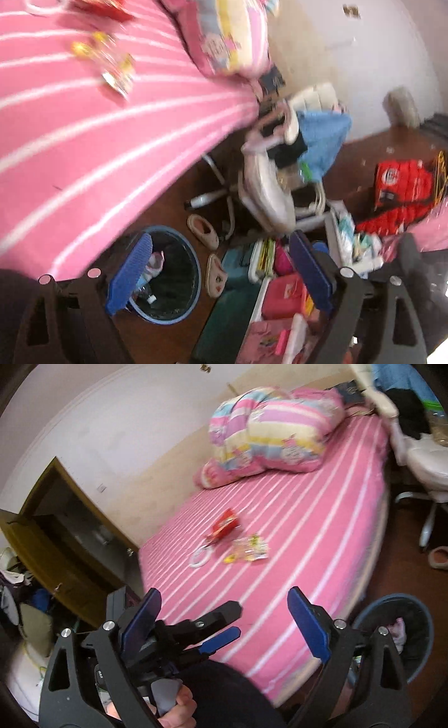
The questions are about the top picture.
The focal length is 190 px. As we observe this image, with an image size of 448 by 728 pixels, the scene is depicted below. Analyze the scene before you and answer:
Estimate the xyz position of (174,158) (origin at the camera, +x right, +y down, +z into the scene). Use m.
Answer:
(-0.105, -0.050, 0.400)

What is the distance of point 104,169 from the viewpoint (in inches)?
8.73

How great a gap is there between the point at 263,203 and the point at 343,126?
0.871 m

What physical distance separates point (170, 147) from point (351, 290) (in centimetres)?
36.8

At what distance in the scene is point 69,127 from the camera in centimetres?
16.9

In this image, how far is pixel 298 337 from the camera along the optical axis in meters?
0.495

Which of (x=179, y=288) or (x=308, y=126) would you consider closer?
(x=179, y=288)

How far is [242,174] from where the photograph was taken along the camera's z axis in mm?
928

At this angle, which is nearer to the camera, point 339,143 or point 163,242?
point 163,242

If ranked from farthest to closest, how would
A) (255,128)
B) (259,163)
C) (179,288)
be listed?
(255,128)
(259,163)
(179,288)

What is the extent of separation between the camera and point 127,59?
0.245m

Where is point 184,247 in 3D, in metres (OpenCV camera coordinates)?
(-0.120, 0.200, 0.557)

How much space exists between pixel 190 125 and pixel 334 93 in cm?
120.3

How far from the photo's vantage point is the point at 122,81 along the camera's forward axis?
24.1 centimetres

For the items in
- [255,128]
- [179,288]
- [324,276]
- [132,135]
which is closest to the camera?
[324,276]

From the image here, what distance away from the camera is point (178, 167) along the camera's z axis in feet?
1.458

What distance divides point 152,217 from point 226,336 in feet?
2.224

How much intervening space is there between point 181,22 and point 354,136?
176.2 cm

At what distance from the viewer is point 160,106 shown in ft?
1.108

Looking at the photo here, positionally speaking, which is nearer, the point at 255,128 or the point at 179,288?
the point at 179,288

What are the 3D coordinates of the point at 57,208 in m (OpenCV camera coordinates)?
(-0.183, 0.030, 0.153)

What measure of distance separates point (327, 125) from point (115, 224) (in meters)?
1.282

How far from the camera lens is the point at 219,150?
1.452 m
